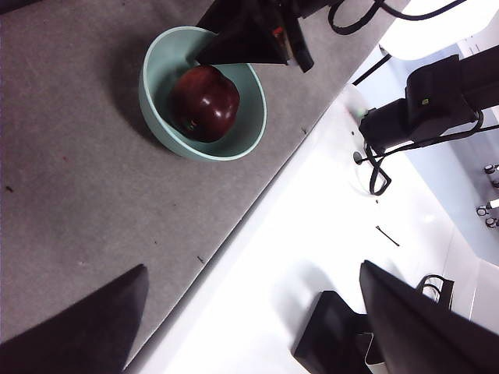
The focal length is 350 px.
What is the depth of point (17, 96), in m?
0.263
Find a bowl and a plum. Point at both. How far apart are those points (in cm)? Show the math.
Bowl: pixel (153, 113), depth ~ 26.9 cm
Plum: pixel (205, 101), depth ~ 30.5 cm
Offset across the image ~ 3.8 cm
Depth offset = 30.5 - 26.9 = 3.6 cm
Distance = sqrt(offset across the image**2 + depth offset**2) = sqrt(3.8**2 + 3.6**2) = 5.2 cm
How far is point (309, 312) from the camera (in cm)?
39.4
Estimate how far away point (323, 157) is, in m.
0.464
